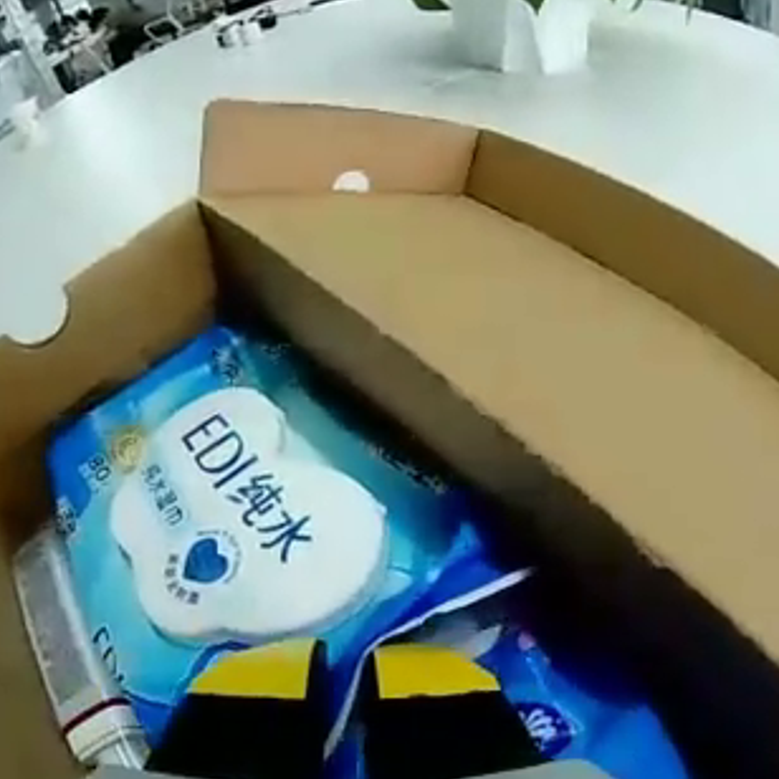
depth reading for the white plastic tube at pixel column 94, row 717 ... 13.3 centimetres
